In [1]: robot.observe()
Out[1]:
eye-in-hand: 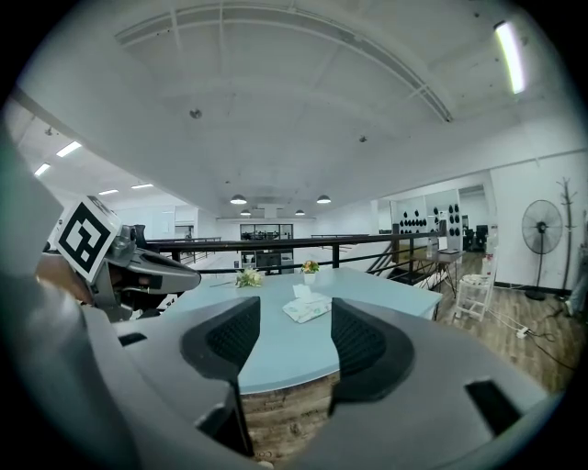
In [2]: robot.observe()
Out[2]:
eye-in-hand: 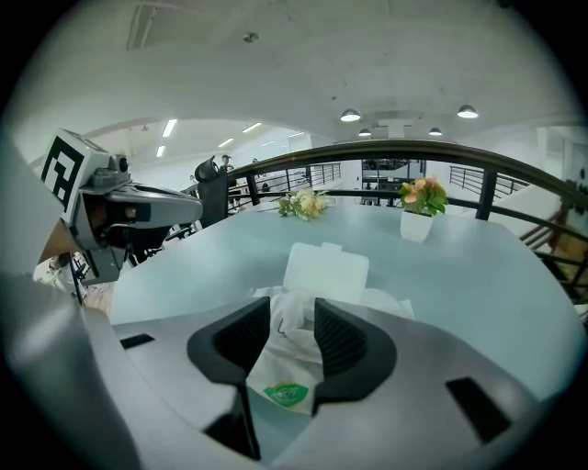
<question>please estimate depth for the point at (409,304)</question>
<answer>0.12 m</answer>
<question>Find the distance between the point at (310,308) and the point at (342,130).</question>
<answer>6.70 m</answer>
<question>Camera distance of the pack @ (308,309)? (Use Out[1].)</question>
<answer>0.44 m</answer>
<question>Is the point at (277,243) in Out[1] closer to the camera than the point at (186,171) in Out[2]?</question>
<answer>yes</answer>
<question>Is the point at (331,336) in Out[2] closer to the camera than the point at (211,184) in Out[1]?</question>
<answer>yes</answer>
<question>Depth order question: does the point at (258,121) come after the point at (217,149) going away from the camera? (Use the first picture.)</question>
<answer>no</answer>
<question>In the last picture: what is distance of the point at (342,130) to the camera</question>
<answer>4.86 m</answer>
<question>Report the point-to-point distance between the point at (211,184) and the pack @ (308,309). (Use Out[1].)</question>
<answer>5.46 m</answer>
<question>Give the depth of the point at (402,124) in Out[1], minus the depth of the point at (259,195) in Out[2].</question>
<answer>1.18 m</answer>
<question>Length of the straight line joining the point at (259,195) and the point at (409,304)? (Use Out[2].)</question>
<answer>1.05 m</answer>
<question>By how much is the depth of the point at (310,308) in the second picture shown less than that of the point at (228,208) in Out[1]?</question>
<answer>6.24 m</answer>
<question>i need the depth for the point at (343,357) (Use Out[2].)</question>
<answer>0.07 m</answer>
